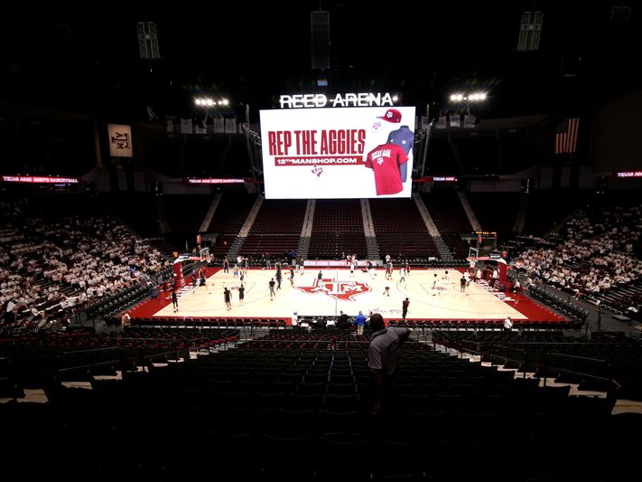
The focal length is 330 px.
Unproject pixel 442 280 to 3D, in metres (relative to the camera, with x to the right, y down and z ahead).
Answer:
(10.43, 3.39, 28.28)

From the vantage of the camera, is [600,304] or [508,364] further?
[600,304]

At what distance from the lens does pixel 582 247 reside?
95.1ft

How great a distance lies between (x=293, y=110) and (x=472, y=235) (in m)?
25.2

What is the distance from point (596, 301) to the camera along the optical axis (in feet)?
73.1

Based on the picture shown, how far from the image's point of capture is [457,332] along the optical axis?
17.6 m

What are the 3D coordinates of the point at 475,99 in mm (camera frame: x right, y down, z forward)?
(13586, -12381, 29053)

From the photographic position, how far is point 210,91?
2713 centimetres

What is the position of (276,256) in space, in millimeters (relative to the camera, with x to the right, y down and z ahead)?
(-4832, 1682, 36688)

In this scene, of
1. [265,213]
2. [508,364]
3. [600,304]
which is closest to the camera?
[508,364]

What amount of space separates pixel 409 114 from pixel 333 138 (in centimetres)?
625

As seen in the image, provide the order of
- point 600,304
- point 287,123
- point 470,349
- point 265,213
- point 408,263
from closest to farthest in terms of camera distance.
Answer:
1. point 470,349
2. point 600,304
3. point 287,123
4. point 408,263
5. point 265,213

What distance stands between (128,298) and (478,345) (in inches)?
865

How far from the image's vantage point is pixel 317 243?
38.1 m

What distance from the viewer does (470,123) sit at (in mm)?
29773

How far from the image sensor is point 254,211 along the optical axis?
44324 millimetres

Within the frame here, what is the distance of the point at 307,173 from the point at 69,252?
20942 millimetres

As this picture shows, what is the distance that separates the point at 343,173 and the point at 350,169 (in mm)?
672

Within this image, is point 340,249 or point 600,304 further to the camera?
point 340,249

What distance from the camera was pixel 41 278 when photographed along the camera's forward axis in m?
24.2

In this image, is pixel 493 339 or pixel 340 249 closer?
pixel 493 339

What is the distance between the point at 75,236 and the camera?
31.1m

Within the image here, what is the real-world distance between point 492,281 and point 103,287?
2960cm
